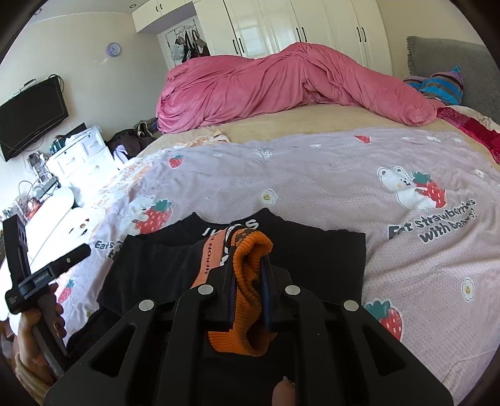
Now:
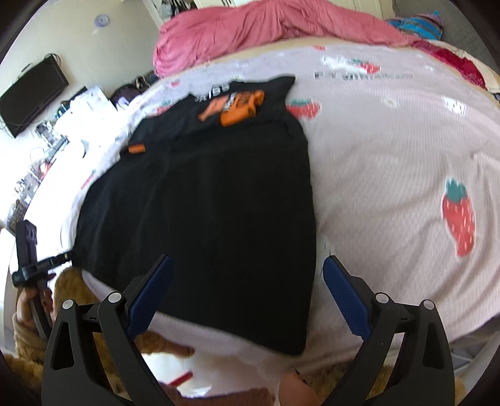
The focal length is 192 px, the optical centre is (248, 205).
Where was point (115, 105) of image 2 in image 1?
[112, 152]
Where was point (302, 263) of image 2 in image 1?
out of view
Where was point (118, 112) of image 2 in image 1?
[114, 162]
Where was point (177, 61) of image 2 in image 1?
[182, 117]
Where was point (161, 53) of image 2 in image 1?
[165, 105]
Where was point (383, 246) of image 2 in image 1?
out of view
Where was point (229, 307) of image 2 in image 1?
out of view
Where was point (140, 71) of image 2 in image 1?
[144, 116]
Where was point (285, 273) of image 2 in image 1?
out of view
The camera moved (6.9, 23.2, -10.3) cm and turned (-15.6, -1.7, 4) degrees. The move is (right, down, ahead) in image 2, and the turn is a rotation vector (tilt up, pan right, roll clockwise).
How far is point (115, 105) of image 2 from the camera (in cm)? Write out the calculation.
In image 1: (112, 152)
Lens distortion: too large to triangulate
Estimated depth: about 137.4 cm
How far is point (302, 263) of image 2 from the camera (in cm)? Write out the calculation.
In image 1: out of view, so can't triangulate
Estimated depth: about 12.4 cm
